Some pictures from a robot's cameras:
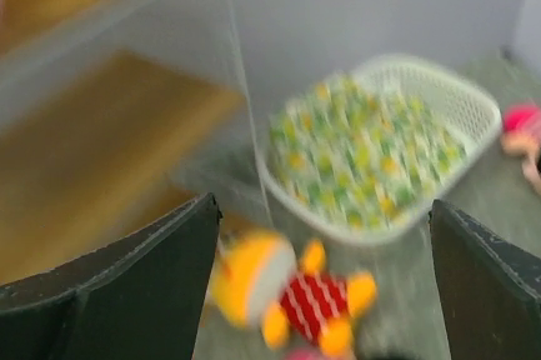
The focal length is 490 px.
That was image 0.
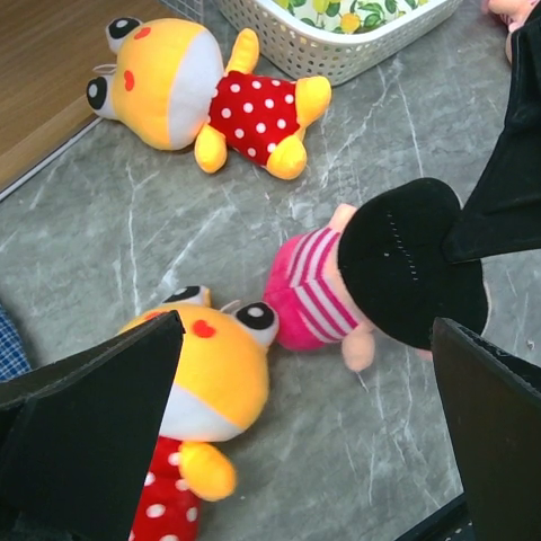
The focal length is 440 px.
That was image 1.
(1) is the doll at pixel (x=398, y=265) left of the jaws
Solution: No.
